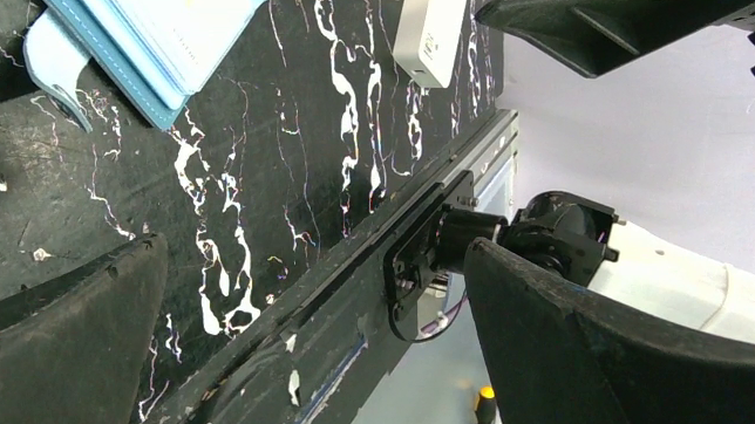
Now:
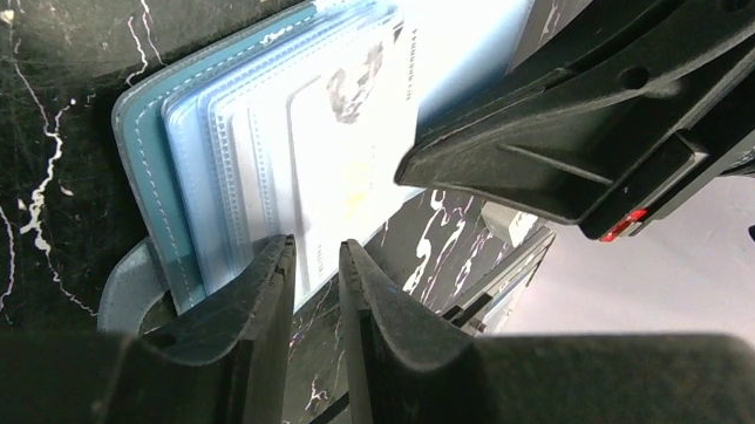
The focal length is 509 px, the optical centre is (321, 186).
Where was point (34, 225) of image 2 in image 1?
out of view
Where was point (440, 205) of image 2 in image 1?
[335, 37]
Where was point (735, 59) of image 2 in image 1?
out of view
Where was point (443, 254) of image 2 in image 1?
[372, 98]
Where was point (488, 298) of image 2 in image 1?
[466, 172]
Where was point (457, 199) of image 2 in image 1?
[353, 35]
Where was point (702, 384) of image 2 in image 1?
on the gripper
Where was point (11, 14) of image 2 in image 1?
out of view
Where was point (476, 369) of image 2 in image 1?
on the gripper
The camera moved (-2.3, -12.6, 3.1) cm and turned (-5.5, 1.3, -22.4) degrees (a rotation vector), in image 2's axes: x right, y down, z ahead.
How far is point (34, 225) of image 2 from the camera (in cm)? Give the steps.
In image 1: out of view, so can't triangulate
Depth ~ 10.1 cm
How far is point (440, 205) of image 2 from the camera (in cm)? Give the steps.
In image 1: (335, 37)
Lens distortion: small
Without the rotation = (335, 37) rotated by (5.5, -1.3, 22.4) degrees = (391, -1)
Shift in y = -1 - 205 = -206 px
Pixels from centre = -1 - 186 = -187 px
Depth = (focal length * move down - pixels from centre * move ahead) / shift = (509 * (-12.6) - (-187) * 3.1) / (-206) = (-6413.4 - (-579.7)) / (-206) = -5833.7 / (-206) = 28.3 cm
